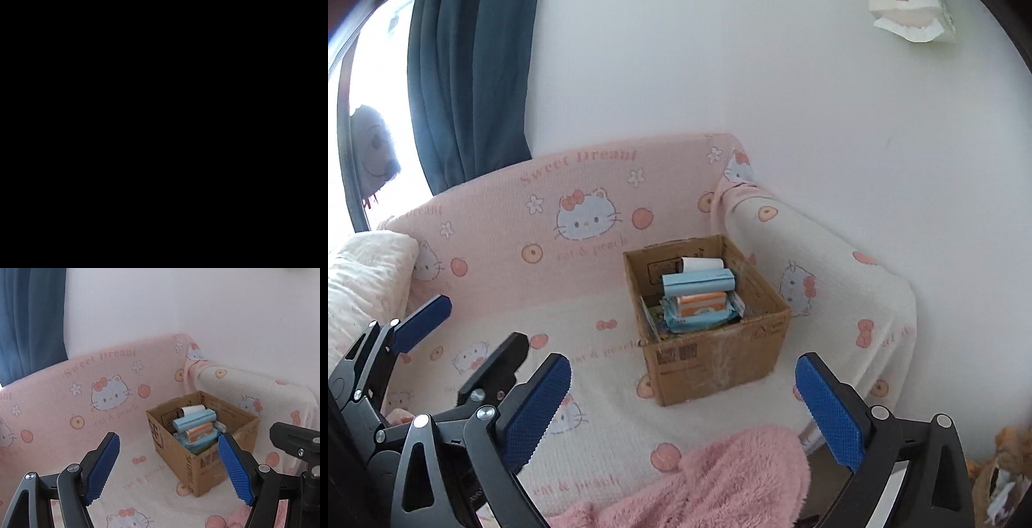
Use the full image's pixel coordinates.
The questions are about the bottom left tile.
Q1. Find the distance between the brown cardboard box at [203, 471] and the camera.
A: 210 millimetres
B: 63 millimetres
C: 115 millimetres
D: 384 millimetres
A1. D

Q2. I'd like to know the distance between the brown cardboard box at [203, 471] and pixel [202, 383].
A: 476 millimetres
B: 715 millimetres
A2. A

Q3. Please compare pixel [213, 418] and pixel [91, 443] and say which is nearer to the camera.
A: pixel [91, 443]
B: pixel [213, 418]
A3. B

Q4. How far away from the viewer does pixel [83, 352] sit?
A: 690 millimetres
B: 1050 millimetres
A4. A

